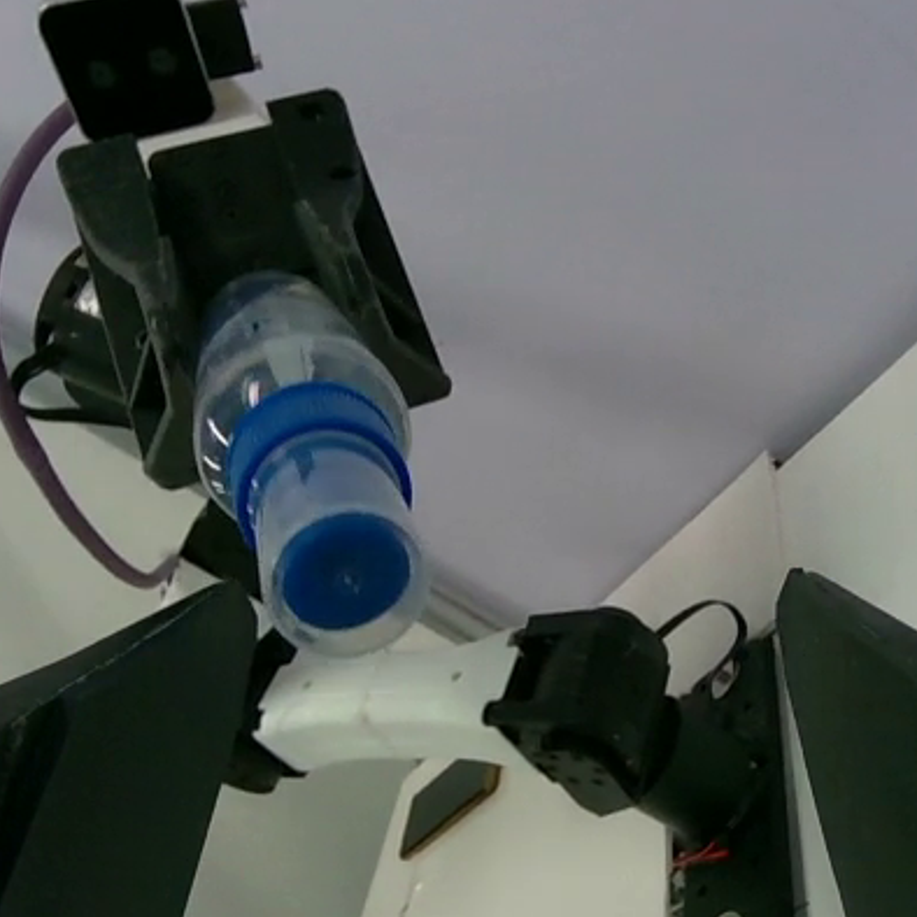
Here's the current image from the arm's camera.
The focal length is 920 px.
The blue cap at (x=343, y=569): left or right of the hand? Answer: left
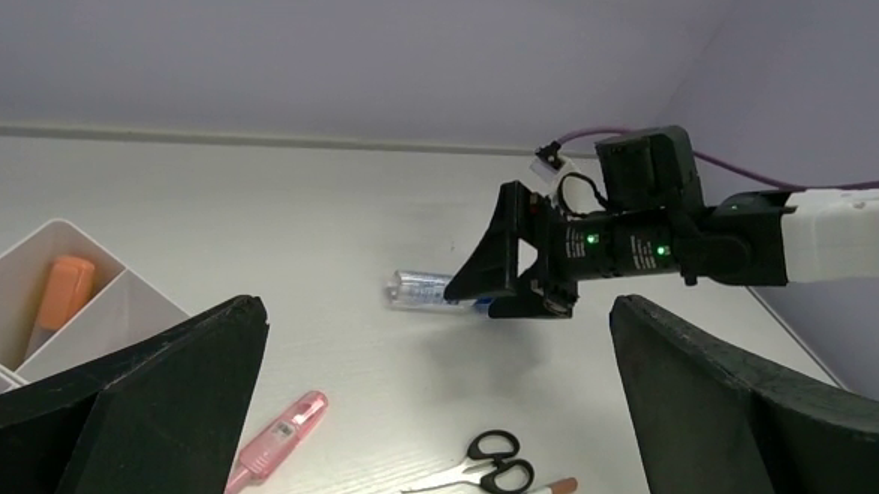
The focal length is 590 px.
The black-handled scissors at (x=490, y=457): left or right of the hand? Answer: right
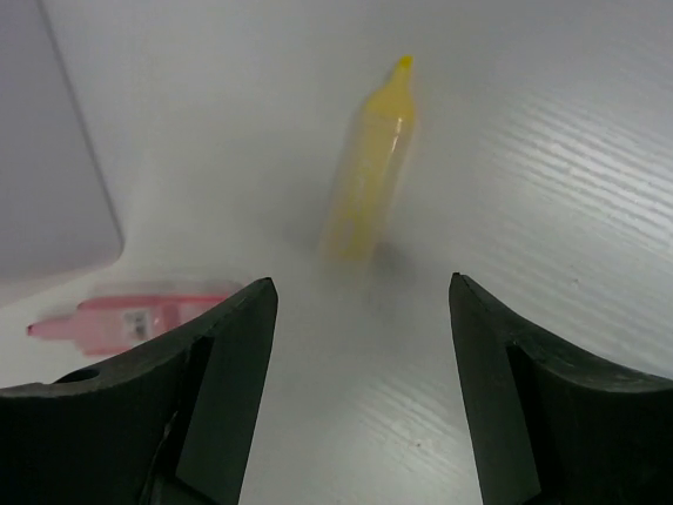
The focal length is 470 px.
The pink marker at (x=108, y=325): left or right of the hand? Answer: left
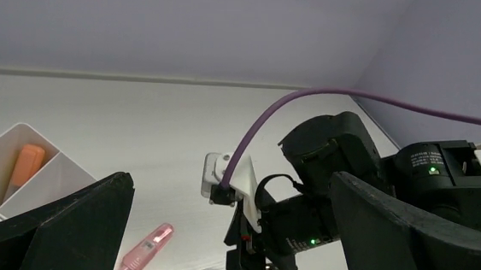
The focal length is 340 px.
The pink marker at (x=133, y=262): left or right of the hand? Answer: left
